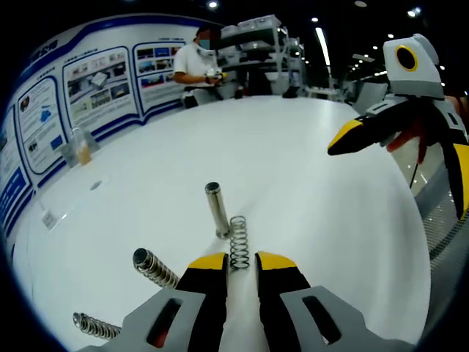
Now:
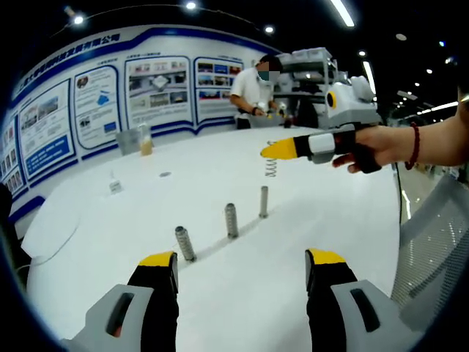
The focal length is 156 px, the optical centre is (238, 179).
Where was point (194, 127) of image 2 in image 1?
[141, 119]
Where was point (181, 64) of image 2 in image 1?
[119, 55]
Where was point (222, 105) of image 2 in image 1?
[167, 89]
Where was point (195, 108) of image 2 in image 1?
[138, 98]
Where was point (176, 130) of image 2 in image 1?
[122, 126]
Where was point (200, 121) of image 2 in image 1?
[146, 110]
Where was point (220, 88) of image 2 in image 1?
[163, 71]
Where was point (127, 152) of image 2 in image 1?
[73, 166]
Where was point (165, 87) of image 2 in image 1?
[105, 83]
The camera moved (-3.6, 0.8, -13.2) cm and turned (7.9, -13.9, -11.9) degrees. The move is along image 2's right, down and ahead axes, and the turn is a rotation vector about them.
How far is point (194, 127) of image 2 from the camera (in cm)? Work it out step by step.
Match in image 1: (141, 119)
Lens distortion: too large to triangulate
Depth ≈ 222.4 cm
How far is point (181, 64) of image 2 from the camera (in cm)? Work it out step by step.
Match in image 1: (119, 55)
Lens distortion: too large to triangulate
Depth ≈ 166.3 cm
